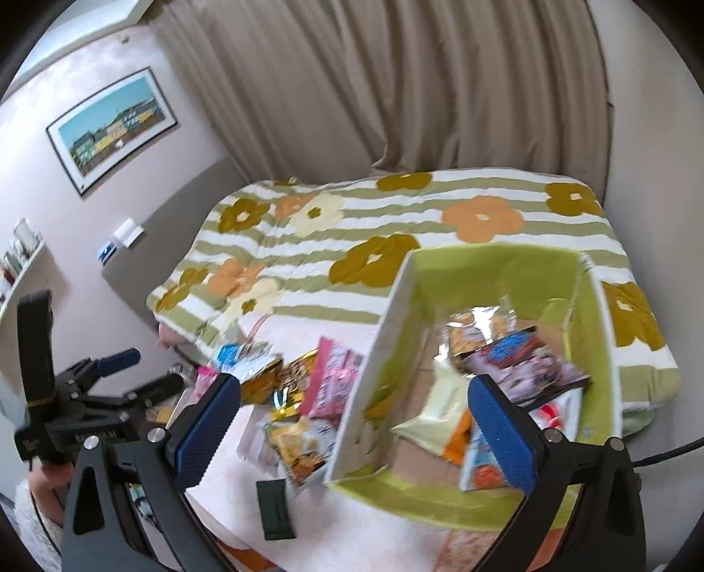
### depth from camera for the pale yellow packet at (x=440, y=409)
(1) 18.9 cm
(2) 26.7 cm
2

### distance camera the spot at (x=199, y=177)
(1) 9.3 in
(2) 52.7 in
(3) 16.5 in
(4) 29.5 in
2

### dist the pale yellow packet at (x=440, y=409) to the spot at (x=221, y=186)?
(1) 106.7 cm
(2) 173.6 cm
2

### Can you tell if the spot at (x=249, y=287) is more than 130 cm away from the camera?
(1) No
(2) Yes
1

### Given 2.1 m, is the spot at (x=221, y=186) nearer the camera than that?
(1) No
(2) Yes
2

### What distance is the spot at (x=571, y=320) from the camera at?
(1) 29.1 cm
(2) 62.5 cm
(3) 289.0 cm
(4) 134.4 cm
1

